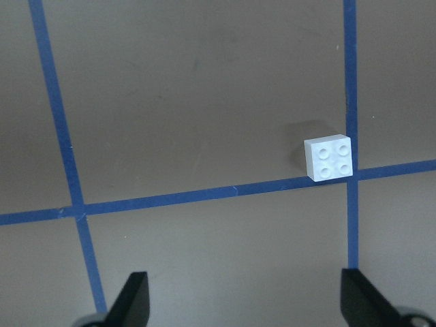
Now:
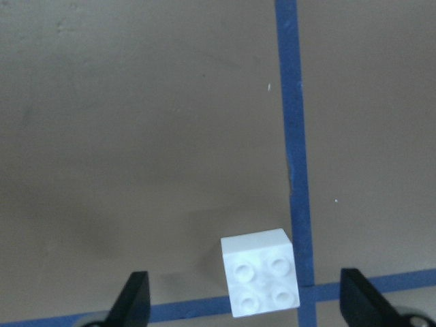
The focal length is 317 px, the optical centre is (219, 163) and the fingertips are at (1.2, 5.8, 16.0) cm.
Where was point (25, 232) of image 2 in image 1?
[189, 137]
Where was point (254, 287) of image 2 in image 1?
[328, 162]
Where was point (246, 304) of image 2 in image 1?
[324, 172]
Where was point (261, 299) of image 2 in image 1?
[331, 170]
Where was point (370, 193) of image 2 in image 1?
[394, 113]
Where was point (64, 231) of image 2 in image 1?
[211, 137]
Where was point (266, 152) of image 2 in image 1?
[333, 87]
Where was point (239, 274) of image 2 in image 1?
[320, 154]
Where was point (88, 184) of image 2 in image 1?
[227, 108]
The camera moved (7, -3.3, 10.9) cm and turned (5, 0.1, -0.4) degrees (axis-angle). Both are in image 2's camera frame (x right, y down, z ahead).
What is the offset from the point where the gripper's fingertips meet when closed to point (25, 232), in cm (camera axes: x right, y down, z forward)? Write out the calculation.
Same point in image 1: (189, 137)
Lens distortion: small
With the camera's turn undone = (189, 137) rotated by (-5, -0.1, 0.4) degrees = (189, 165)
Disparity in x = 189 − 25 = 164 px
Pixels from centre = 189 − 219 = -30 px
Depth = (focal length × move right − pixels from centre × move ahead) / disparity = (317 × 7 − (-30) × 10.9) / 164 = (2219 − (-327)) / 164 = 2546 / 164 = 15.5 cm
Right of the camera = (x − centre x) × depth / focal length = (25 − 219) × 15.5 / 317 = -9.5 cm
Down from the camera = (y − centre y) × depth / focal length = (232 − 163) × 15.5 / 317 = 3.4 cm
Offset = (right, down, depth) − fingertips = (-9.5, 3.4, 15.5) − (1.2, 5.8, 16.0) = (-10.7, -2.4, -0.5) cm
Between the fingers? no
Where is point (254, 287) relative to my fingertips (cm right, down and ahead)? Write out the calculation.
Same point in image 1: (328, 162)
Lens distortion: small
With the camera's turn undone = (328, 162) rotated by (-5, -0.1, 0.4) degrees = (328, 190)
Disparity in y = 190 − 287 = -97 px
Pixels from centre = 190 − 163 = 27 px
Depth = (focal length × move down − pixels from centre × move ahead) / disparity = (317 × (-3.3) − 27 × 10.9) / (-97) = (-1046.1 − 294.3) / (-97) = -1340.4 / (-97) = 13.8 cm
Right of the camera = (x − centre x) × depth / focal length = (254 − 219) × 13.8 / 317 = 1.5 cm
Down from the camera = (y − centre y) × depth / focal length = (287 − 163) × 13.8 / 317 = 5.4 cm
Offset = (right, down, depth) − fingertips = (1.5, 5.4, 13.8) − (1.2, 5.8, 16.0) = (0.3, -0.4, -2.2) cm
Between the fingers? yes
